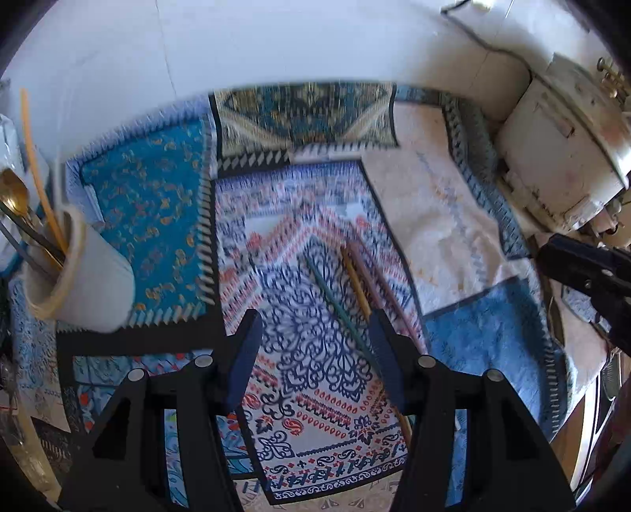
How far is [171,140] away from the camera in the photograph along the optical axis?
25.2 centimetres

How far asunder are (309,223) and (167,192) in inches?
6.51

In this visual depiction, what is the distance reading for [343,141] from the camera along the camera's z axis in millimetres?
286

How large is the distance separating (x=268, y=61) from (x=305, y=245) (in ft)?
0.728

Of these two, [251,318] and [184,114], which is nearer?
[251,318]

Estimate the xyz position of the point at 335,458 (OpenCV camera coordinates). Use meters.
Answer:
(0.015, 0.167, 0.144)

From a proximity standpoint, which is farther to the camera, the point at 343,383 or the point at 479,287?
the point at 479,287

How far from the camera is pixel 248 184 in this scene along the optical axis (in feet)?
0.794

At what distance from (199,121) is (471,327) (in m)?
0.392

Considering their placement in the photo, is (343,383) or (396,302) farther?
(396,302)

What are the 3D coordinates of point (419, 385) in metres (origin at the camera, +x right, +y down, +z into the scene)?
(0.034, 0.044, 0.066)

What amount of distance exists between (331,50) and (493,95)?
306mm

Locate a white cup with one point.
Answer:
[91, 288]

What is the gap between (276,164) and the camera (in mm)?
257

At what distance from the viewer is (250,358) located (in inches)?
3.64

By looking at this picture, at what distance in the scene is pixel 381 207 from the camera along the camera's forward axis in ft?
0.816

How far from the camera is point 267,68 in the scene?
0.726 feet

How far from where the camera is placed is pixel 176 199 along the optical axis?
8.89 inches
